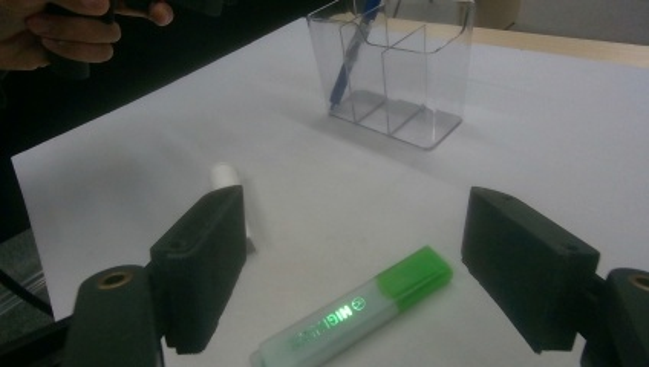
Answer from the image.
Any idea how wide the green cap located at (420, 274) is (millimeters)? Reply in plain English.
The green cap located at (420, 274) has a width of 23 mm.

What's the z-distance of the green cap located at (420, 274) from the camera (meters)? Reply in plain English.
The range from the camera to the green cap located at (420, 274) is 0.189 m.

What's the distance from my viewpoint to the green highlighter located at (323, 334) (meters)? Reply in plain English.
The green highlighter located at (323, 334) is at a depth of 0.174 m.

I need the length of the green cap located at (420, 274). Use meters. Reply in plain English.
Measured end to end, the green cap located at (420, 274) is approximately 0.039 m.

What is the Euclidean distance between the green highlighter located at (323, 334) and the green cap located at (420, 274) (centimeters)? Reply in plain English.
Measured point to point, the green highlighter located at (323, 334) and the green cap located at (420, 274) are 6.3 cm apart.

